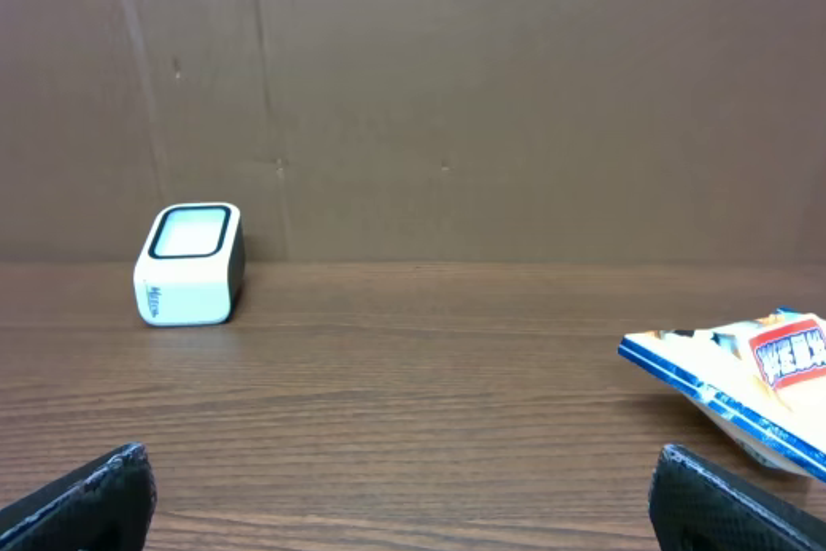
Lining my fingers up with the glossy packet @ (801, 388) takes a sideways move of twenty-eight centimetres right.
The approach-axis offset between the TCP and the glossy packet @ (801, 388) is twenty-two centimetres.
From the fingertips, the distance to the small white scanner @ (189, 267) comes to forty-five centimetres.
